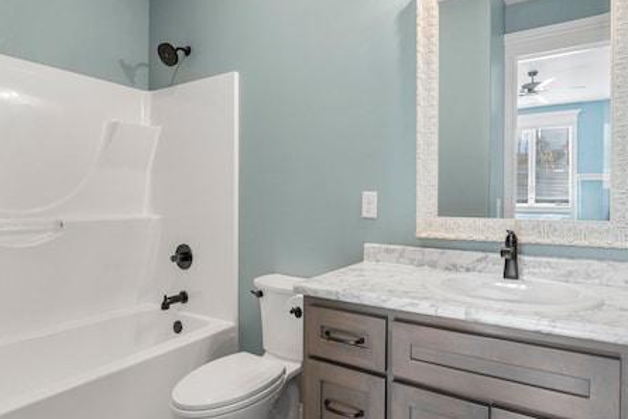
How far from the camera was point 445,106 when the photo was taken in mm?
1573

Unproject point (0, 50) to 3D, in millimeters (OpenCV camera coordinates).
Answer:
(-1587, -818, 2113)

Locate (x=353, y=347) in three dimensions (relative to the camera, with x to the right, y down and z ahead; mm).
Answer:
(131, 436, 1214)

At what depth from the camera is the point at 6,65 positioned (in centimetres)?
212

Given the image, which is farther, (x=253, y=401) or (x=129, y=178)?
(x=129, y=178)

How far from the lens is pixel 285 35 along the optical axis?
2.06 m

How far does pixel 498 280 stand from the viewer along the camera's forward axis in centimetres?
136

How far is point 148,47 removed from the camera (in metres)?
2.78

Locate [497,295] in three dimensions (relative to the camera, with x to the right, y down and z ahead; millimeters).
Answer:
(649, 303, 1301)

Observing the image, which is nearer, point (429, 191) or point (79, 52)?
point (429, 191)

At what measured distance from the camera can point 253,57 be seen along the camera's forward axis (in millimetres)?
2198

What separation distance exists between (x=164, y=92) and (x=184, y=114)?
0.90 feet

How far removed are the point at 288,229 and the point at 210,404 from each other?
35.7 inches

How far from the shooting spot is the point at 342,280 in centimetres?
138

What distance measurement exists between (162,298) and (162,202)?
631 millimetres

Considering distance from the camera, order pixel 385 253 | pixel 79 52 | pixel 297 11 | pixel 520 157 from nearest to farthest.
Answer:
pixel 520 157
pixel 385 253
pixel 297 11
pixel 79 52

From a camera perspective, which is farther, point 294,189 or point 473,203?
point 294,189

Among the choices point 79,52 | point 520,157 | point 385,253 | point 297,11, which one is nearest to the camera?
point 520,157

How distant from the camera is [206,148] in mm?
2406

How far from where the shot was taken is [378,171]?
175 centimetres

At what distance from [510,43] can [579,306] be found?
1.02m

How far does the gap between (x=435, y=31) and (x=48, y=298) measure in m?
2.40

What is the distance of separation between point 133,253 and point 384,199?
1747 millimetres
